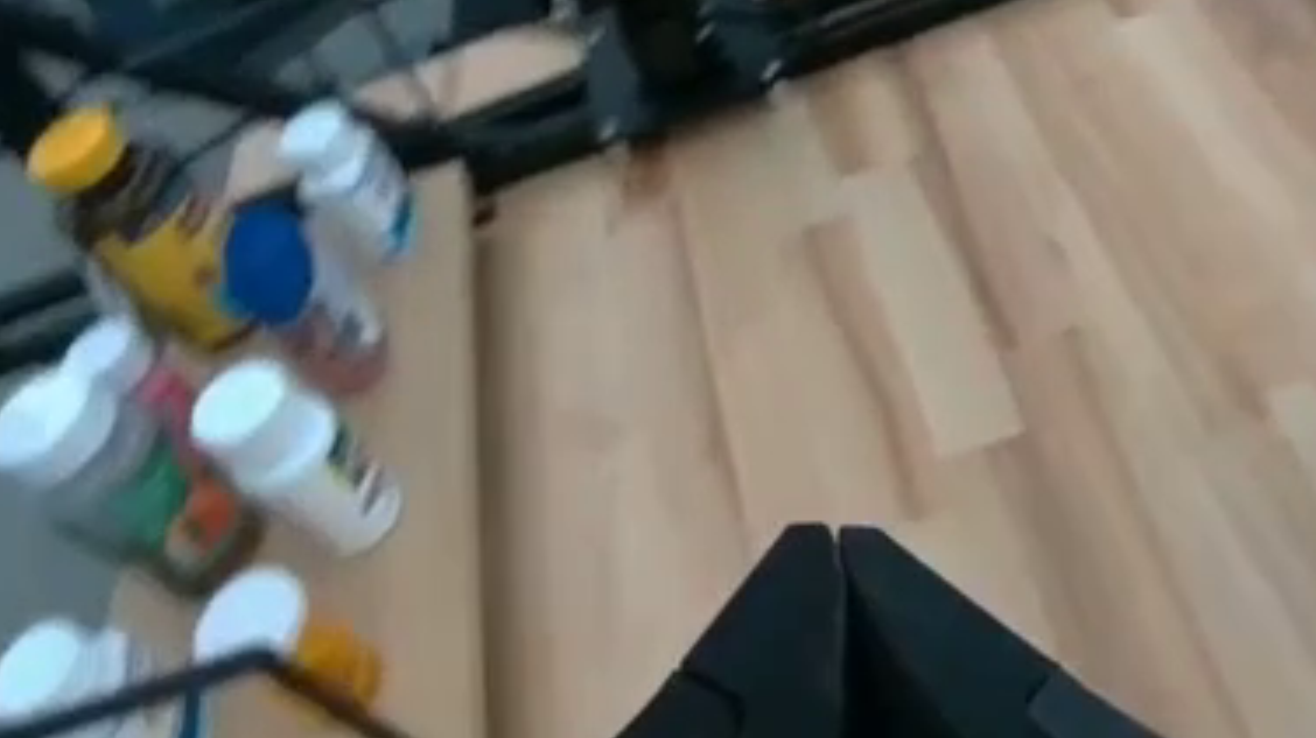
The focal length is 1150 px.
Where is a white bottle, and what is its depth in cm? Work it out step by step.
Pixel: (274, 435)
Edge pixels: (217, 377), (380, 540)
Apparent size = sqrt((380 - 217)^2 + (540 - 377)^2) = 231 px
True size ≈ 10.4 cm
Depth = focal length * true size / apparent size = 1150 * 10.4 / 231 = 51.8 cm
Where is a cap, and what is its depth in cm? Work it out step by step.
Pixel: (50, 431)
Edge pixels: (18, 476), (83, 380)
Apparent size = sqrt((83 - 18)^2 + (476 - 380)^2) = 116 px
True size ≈ 4.6 cm
Depth = focal length * true size / apparent size = 1150 * 4.6 / 116 = 45.6 cm
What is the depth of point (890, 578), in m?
0.093
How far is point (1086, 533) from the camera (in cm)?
47.7
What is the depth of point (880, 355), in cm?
56.9
